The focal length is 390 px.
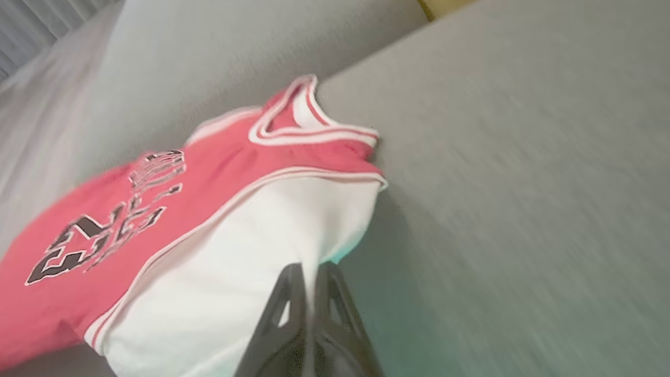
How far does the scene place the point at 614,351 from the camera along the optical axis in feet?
0.47

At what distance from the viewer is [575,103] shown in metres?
0.23

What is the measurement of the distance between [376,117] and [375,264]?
12.4cm

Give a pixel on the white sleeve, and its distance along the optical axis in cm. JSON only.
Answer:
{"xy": [240, 268], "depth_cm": 14.4}

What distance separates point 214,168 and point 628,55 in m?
0.26

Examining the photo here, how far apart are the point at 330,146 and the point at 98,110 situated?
0.52 m

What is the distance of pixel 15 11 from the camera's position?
308.9 centimetres

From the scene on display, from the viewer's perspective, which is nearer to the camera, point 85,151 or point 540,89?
point 540,89

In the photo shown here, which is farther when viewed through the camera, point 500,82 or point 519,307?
point 500,82

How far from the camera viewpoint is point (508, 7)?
32.9 cm

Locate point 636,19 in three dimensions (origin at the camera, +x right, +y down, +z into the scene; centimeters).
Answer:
(18.4, -10.3, 26.4)

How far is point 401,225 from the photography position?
0.21m

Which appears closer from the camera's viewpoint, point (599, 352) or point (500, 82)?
point (599, 352)

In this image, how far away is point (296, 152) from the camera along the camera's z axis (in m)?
0.25

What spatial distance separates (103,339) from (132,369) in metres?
0.02

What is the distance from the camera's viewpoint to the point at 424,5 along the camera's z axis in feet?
1.83

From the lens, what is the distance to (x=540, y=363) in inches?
5.84

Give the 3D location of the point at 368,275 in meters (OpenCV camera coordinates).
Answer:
(0.017, 0.045, 0.200)
